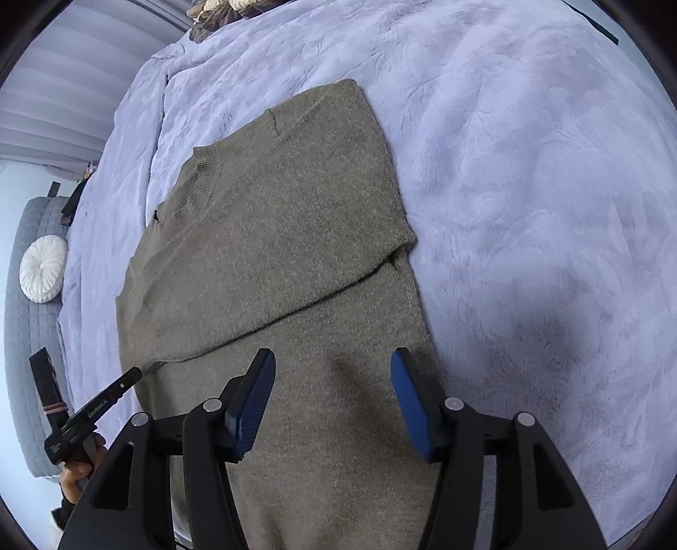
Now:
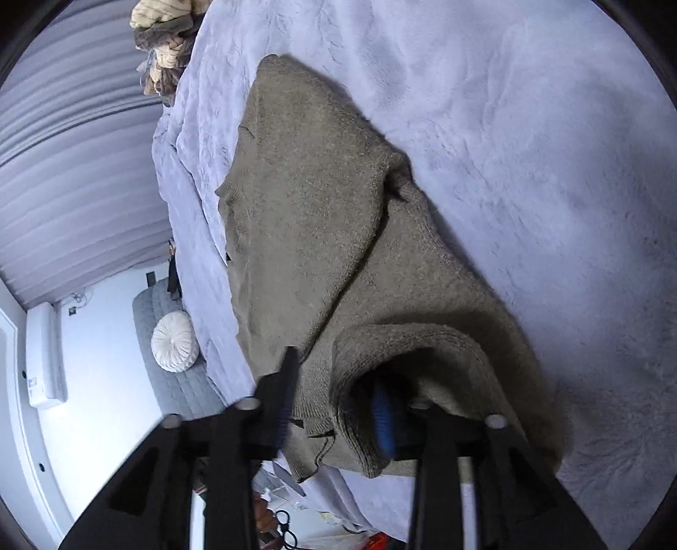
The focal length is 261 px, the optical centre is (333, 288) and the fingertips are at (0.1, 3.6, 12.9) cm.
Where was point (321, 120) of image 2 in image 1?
[368, 168]
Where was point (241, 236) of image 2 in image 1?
[189, 204]
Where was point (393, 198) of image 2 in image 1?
[389, 262]
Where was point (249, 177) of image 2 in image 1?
[244, 160]
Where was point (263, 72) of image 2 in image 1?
[341, 89]
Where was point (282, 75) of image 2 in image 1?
[356, 106]
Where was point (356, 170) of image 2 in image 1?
[377, 227]
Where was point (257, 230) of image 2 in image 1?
[220, 211]
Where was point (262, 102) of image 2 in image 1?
[317, 111]
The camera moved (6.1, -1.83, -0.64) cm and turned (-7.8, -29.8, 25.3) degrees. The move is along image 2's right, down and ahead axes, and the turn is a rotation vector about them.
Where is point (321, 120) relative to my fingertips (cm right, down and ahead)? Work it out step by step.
Match in image 1: (368, 168)
Lens distortion: large, but it has little effect on this depth
With the camera's turn undone = (368, 168) rotated by (7.8, 29.8, -25.3) degrees = (450, 56)
Disparity in x = 450 − 321 = 129 px
Pixels from centre = 450 − 333 = 117 px
Depth = (focal length × move right − pixels from centre × move ahead) ÷ disparity = (261 × 6.1 − 117 × (-0.64)) ÷ 129 = (1592.1 − (-74.88)) ÷ 129 = 1666.98 ÷ 129 = 12.9 cm
Right of the camera ≈ -0.7 cm
Down from the camera ≈ -9.7 cm
From the fingertips = (right, down, depth) − fingertips = (-0.7, -9.7, 12.9) − (0.1, 3.6, 12.9) = (-0.8, -13.3, 0.0) cm
Between the fingers? no
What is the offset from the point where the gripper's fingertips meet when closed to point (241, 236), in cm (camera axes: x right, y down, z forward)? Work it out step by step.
Match in image 1: (189, 204)
Lens distortion: too large to triangulate
Depth by eye ≈ 31.8 cm
Right of the camera ≈ -11.9 cm
Down from the camera ≈ -6.7 cm
From the fingertips = (right, down, depth) − fingertips = (-11.9, -6.7, 31.8) − (0.1, 3.6, 12.9) = (-12.0, -10.3, 18.9) cm
Between the fingers? no
